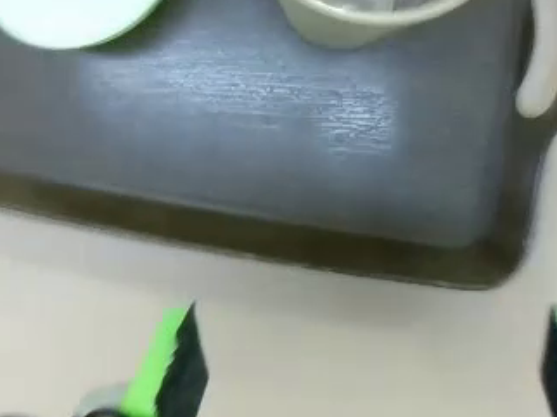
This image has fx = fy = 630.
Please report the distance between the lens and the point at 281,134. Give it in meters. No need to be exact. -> Looks like 0.34 m.
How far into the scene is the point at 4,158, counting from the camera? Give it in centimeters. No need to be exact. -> Its depth is about 35 cm.
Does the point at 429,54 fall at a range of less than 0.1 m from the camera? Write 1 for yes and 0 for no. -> 0
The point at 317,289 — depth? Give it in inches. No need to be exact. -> I'd estimate 14 in.
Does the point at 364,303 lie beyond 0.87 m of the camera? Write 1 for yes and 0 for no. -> 0
